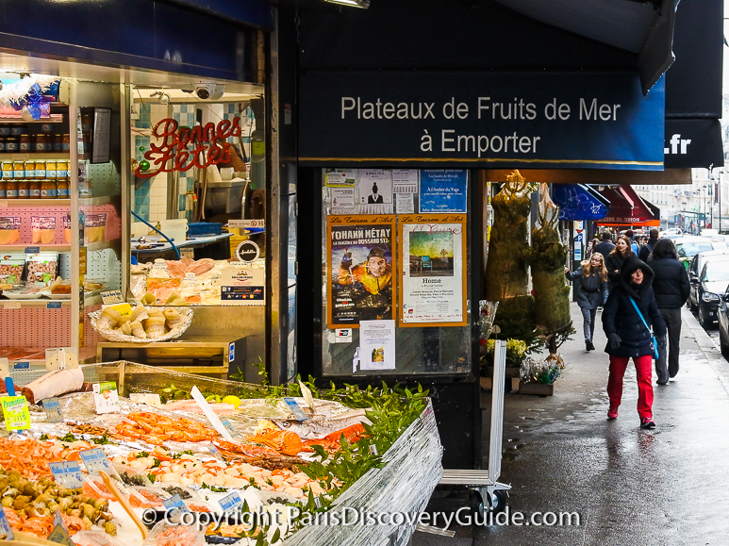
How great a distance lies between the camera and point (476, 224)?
728cm

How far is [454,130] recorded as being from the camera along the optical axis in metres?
6.91

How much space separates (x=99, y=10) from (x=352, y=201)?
9.31ft

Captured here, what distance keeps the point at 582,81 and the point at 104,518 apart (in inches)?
190

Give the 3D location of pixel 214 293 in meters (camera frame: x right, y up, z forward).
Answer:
(-1.15, -0.16, 7.31)

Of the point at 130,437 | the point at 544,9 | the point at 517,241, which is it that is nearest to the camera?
the point at 130,437

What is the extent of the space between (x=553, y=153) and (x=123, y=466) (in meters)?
4.02

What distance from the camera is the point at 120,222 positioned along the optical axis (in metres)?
7.93

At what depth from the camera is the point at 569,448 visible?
31.2 ft

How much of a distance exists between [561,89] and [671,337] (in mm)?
7291

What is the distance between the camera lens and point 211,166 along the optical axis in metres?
7.15

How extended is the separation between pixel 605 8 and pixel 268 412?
126 inches

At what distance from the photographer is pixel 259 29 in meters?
6.74

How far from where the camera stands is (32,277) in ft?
26.2

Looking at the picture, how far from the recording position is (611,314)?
1056 centimetres

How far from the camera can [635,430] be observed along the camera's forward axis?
33.8 feet

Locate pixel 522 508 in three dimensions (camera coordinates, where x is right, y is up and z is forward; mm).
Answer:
(1246, -1854, 7512)

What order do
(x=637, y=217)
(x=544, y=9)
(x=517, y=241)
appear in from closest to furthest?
(x=544, y=9), (x=517, y=241), (x=637, y=217)

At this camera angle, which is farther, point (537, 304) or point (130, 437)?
point (537, 304)

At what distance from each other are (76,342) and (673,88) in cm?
512

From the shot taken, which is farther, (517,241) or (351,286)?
(517,241)

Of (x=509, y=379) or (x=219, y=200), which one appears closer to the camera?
(x=219, y=200)

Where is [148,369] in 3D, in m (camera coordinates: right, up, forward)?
(-1.33, -0.59, 5.88)
